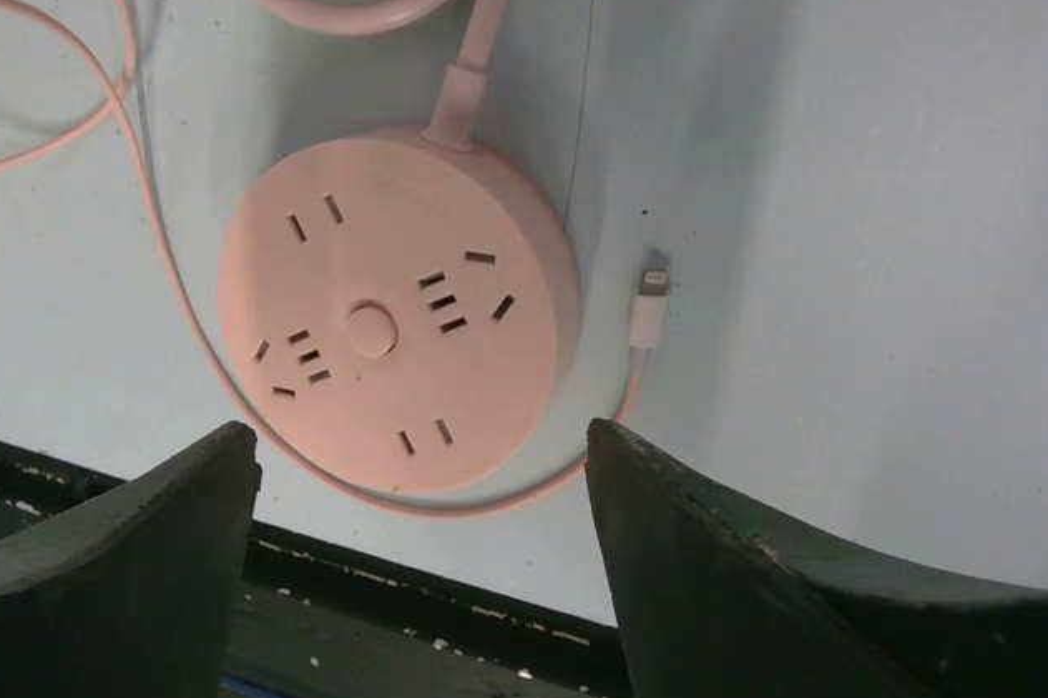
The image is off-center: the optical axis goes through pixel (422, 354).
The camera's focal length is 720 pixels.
### Where is the round pink socket hub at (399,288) located with respect to the camera? Answer as x, y, z in cm, with axes x forward, y right, z up.
(18.4, -0.6, 1.7)

### position of the small white connector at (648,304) wrt camera, x forward, y right, z up, units cm?
(18.6, 5.9, 1.3)

